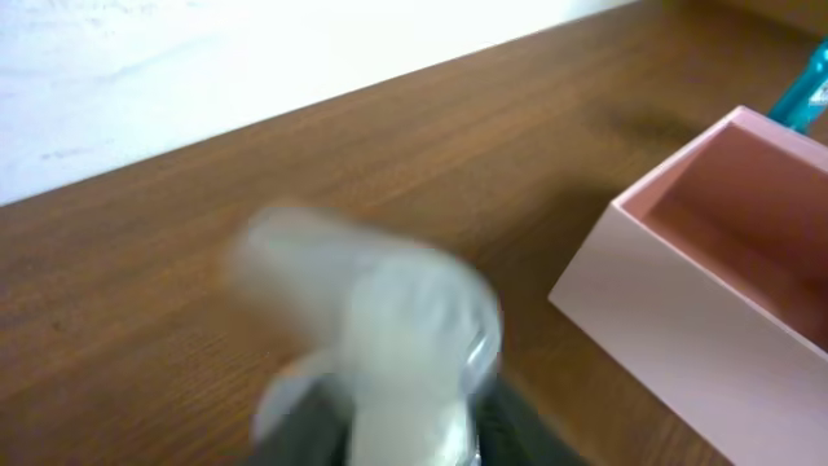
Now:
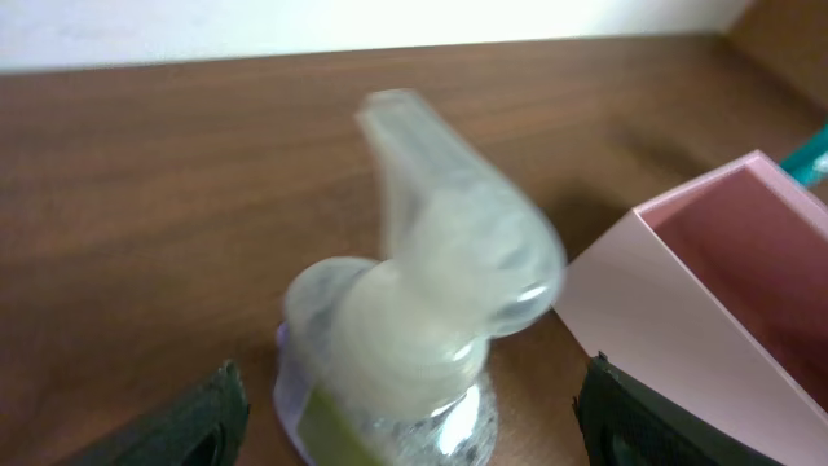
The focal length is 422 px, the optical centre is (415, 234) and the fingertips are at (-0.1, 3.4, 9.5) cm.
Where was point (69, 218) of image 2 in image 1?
[77, 329]
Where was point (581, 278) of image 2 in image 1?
[580, 277]
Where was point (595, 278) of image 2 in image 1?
[595, 274]
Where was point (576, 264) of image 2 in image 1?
[574, 263]
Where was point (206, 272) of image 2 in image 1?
[211, 353]
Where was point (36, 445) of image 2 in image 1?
out of view
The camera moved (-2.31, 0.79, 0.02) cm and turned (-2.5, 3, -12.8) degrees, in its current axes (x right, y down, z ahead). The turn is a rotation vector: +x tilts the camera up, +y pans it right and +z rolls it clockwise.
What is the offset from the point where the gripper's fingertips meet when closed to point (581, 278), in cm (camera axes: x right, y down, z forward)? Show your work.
Same point in image 1: (580, 277)
Lens distortion: small
With the camera's turn undone = (580, 277) rotated by (2.5, -3, 12.8) degrees = (543, 290)
Disparity in x = 543 - 581 = -38 px
Pixels from centre = 543 - 415 = 128 px
Depth = (focal length · move right - pixels from centre · move ahead) / disparity = (422 · (-2.31) - 128 · 0.02) / (-38) = (-974.82 - 2.56) / (-38) = -977.38 / (-38) = 25.7 cm
Right of the camera ≈ 10.2 cm
Down from the camera ≈ 2.8 cm
From the fingertips = (right, down, depth) - fingertips = (10.2, 2.8, 25.7) - (-0.1, 3.4, 9.5) = (10.3, -0.6, 16.2) cm
Between the fingers? no
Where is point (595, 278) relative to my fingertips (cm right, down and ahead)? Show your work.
Same point in image 1: (595, 274)
Lens distortion: small
With the camera's turn undone = (595, 274) rotated by (2.5, -3, 12.8) degrees = (558, 290)
Disparity in x = 558 - 595 = -37 px
Pixels from centre = 558 - 415 = 143 px
Depth = (focal length · move right - pixels from centre · move ahead) / disparity = (422 · (-2.31) - 143 · 0.02) / (-37) = (-974.82 - 2.86) / (-37) = -977.68 / (-37) = 26.4 cm
Right of the camera = (x - centre x) · depth / focal length = (595 - 415) · 26.4 / 422 = 11.3 cm
Down from the camera = (y - centre y) · depth / focal length = (278 - 234) · 26.4 / 422 = 2.8 cm
From the fingertips = (right, down, depth) - fingertips = (11.3, 2.8, 26.4) - (-0.1, 3.4, 9.5) = (11.4, -0.6, 16.9) cm
Between the fingers? no
